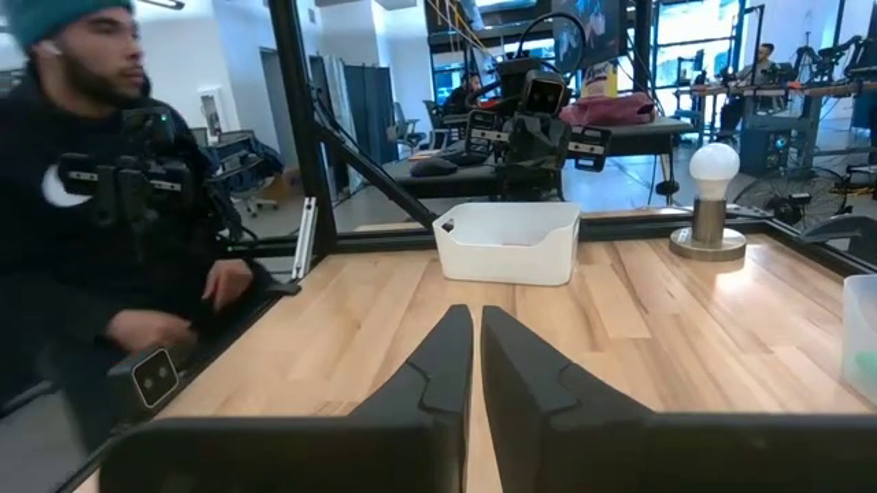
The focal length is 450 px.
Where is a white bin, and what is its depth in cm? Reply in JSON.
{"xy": [503, 248], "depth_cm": 59.0}
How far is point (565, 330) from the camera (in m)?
0.478
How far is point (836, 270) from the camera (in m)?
0.535
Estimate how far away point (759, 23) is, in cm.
404.4
